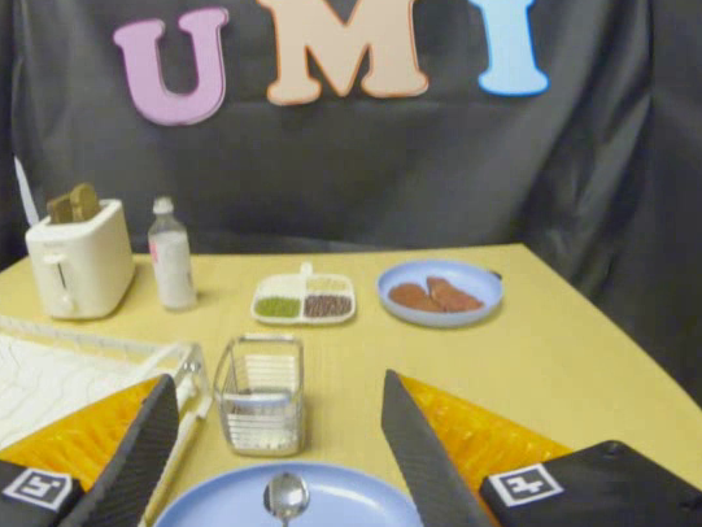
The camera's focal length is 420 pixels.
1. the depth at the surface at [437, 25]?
79.1cm
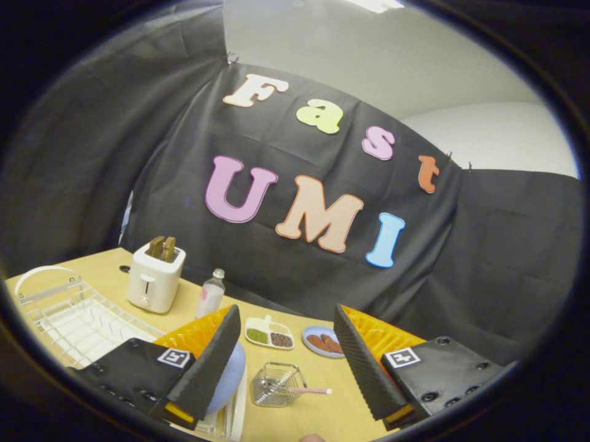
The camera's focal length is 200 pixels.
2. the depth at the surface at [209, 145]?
88.2cm
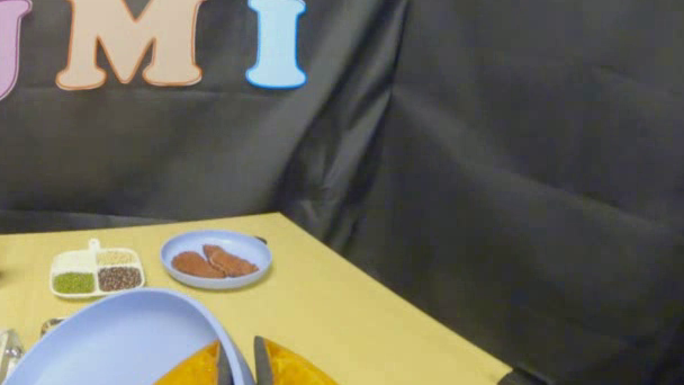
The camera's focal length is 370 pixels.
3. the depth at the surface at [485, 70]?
100.9cm
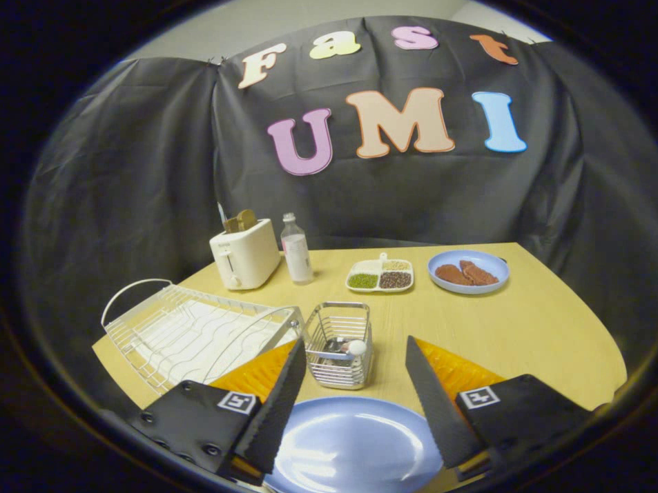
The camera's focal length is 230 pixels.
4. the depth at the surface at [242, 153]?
96.6cm
